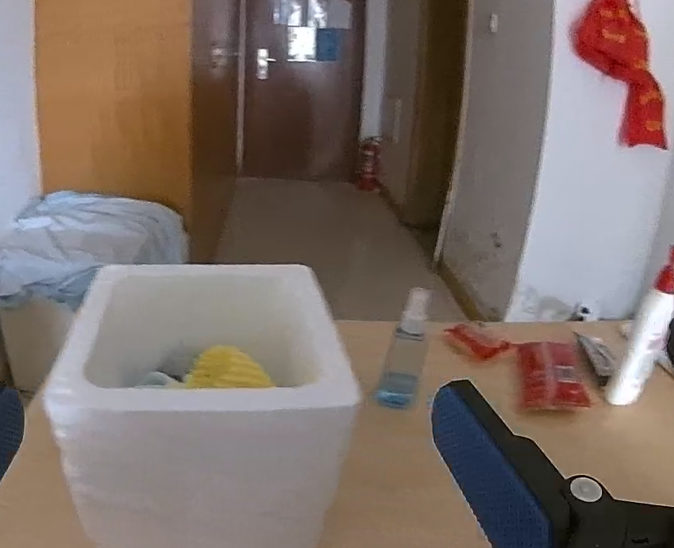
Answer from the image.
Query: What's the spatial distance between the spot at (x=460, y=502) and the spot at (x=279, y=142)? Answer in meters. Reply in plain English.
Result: My estimate is 3.92 m.
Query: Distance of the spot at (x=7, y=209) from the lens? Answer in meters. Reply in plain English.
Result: That's 1.32 m.
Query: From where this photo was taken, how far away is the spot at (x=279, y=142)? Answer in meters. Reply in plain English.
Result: The spot at (x=279, y=142) sits about 4.03 m away.
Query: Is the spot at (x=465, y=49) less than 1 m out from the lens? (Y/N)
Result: N
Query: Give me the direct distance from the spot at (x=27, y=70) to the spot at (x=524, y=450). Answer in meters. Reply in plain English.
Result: Around 1.80 m.
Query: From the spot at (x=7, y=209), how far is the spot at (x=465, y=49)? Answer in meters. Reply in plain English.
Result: 2.24 m or so.
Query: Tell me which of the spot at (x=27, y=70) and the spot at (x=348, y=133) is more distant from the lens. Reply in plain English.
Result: The spot at (x=348, y=133) lies farther out.
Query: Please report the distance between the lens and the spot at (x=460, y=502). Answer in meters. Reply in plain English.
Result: Somewhere near 0.39 m.
